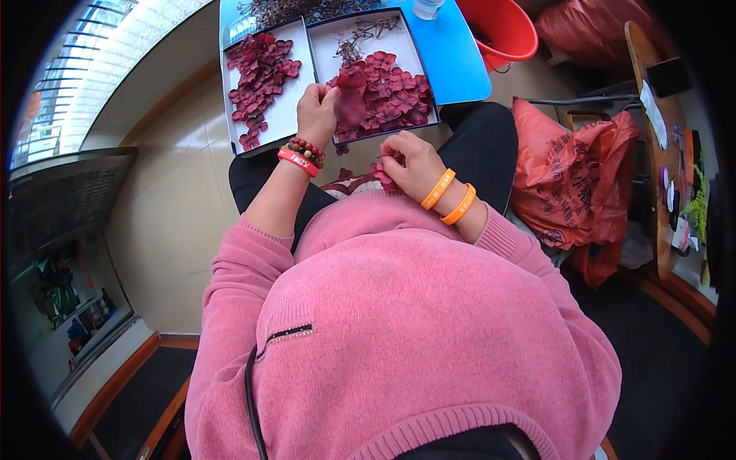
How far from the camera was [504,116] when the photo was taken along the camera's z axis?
1.337 feet

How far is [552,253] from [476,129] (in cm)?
65.2

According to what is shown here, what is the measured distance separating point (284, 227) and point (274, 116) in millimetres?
279

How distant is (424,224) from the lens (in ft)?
0.983

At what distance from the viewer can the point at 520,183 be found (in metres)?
0.540

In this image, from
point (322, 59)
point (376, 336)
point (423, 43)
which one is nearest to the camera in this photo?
point (376, 336)

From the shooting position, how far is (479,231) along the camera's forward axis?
0.280 metres

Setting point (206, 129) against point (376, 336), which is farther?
point (206, 129)

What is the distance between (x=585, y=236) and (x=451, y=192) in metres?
0.678

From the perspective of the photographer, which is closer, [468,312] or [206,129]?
[468,312]

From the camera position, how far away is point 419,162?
10.61 inches

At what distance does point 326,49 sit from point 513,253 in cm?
52.3

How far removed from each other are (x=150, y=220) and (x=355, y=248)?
1.932 metres

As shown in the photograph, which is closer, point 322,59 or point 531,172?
point 322,59

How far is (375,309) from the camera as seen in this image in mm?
161

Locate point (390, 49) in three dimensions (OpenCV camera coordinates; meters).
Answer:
(0.053, -0.390, 0.382)

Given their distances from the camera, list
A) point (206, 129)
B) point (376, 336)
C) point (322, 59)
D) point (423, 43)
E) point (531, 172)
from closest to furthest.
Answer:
point (376, 336)
point (423, 43)
point (322, 59)
point (531, 172)
point (206, 129)

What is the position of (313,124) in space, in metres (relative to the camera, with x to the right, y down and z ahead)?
(-0.072, -0.150, 0.292)

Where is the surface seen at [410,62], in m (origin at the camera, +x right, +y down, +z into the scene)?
(0.093, -0.358, 0.389)

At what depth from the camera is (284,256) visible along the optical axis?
0.303 meters

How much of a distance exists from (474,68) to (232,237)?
22.32 inches

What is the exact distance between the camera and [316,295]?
0.167m

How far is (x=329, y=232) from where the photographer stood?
316 millimetres
